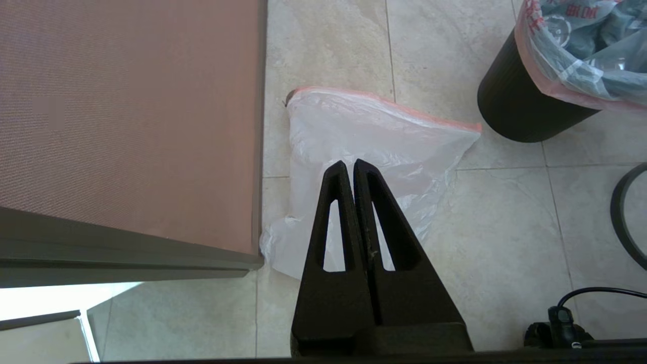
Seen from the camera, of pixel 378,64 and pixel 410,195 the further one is pixel 378,64.
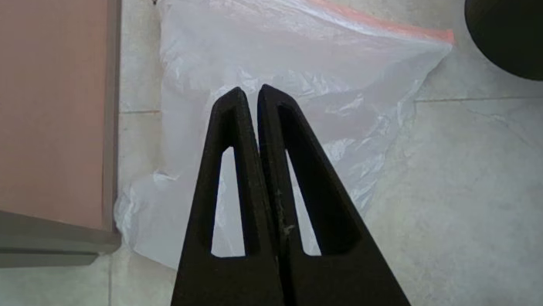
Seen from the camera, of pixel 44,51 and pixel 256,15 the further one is pixel 256,15.
